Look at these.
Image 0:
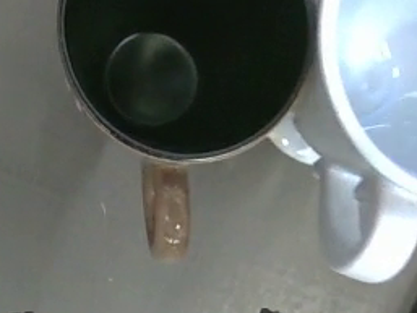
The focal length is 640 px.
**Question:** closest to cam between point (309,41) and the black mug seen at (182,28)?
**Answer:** point (309,41)

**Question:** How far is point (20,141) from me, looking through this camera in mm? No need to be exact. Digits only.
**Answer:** 238

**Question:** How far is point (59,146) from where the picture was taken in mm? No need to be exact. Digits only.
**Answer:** 241

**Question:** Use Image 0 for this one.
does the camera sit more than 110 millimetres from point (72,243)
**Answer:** Yep

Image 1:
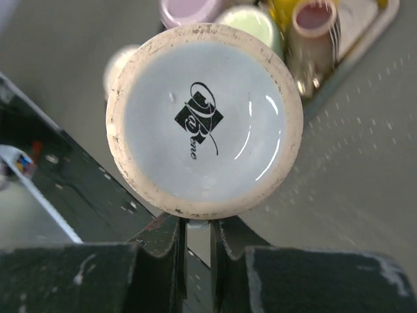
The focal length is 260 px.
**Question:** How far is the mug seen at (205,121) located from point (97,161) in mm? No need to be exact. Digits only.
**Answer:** 395

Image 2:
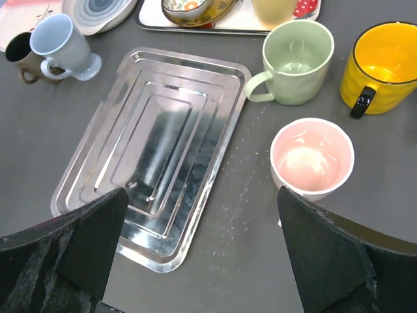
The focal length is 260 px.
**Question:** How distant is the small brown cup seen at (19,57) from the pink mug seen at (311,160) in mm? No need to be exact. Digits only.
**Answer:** 547

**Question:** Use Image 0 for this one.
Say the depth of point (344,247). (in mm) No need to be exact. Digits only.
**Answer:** 190

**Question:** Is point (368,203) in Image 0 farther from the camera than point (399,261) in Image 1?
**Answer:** Nope

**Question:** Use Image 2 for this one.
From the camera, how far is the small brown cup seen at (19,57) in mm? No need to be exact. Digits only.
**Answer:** 473

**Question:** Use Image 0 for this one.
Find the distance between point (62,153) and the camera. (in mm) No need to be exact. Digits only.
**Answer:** 241

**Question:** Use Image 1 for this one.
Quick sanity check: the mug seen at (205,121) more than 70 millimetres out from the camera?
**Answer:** Yep

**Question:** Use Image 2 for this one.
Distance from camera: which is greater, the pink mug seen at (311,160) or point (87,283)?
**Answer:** pink mug seen at (311,160)

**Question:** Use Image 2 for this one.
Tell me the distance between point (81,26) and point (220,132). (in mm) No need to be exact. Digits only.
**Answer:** 410

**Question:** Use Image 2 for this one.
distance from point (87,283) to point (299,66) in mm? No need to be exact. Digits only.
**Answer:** 395

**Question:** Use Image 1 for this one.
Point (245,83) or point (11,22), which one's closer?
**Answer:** point (245,83)

